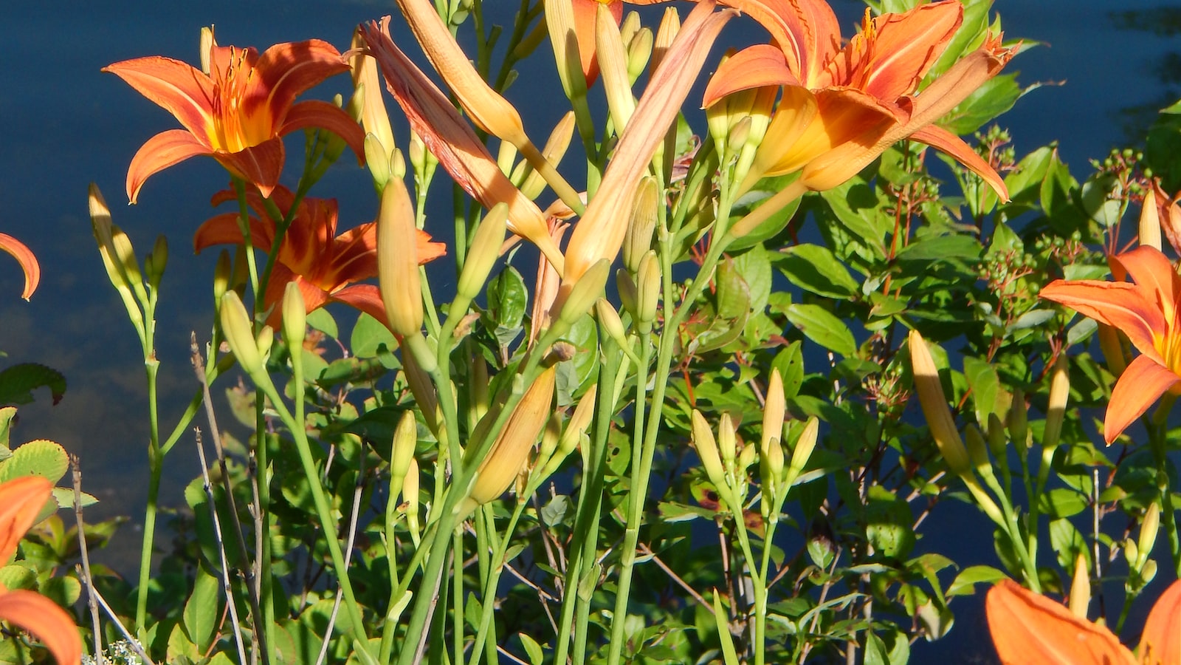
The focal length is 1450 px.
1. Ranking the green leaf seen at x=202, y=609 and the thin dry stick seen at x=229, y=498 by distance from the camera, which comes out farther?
the green leaf
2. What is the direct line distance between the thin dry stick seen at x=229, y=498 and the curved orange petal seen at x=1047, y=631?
approx. 14.3 inches
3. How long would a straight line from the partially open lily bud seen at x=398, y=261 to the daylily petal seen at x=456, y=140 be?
approx. 3.4 inches
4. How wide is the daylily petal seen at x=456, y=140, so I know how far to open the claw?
approx. 0.7 inches
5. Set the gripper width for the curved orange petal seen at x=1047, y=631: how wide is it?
approx. 1.0 inches
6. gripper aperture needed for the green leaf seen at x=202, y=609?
approx. 0.8 inches
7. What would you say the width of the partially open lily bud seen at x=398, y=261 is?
approx. 0.6 inches
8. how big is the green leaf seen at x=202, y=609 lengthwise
approx. 2.0 inches
